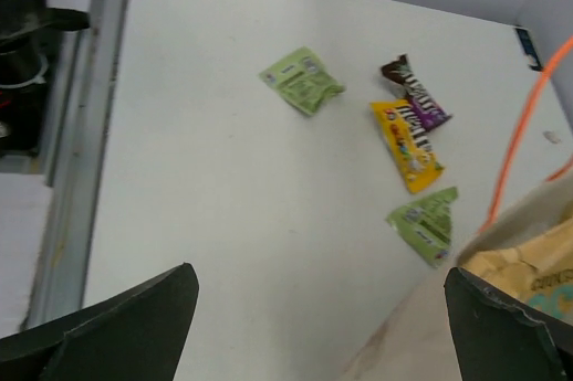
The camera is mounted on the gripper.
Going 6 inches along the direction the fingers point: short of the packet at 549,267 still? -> no
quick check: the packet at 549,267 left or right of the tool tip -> right
